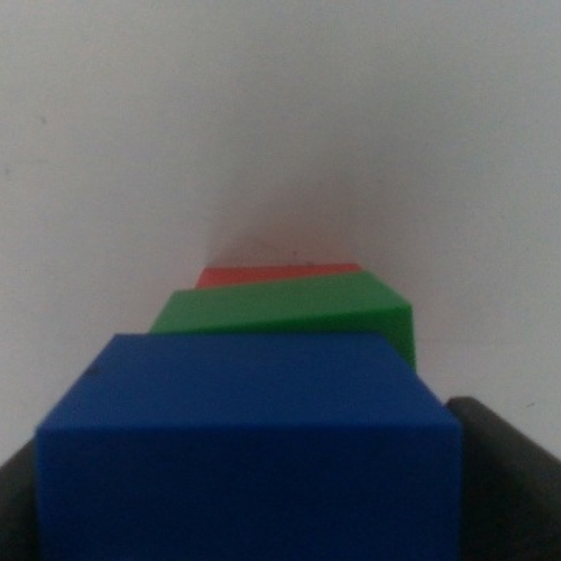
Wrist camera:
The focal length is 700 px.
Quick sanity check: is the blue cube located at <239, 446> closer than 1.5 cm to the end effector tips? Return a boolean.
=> false
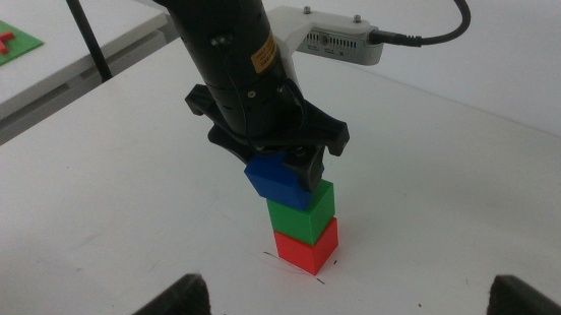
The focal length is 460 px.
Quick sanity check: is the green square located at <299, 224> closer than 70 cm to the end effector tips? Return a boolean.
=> true
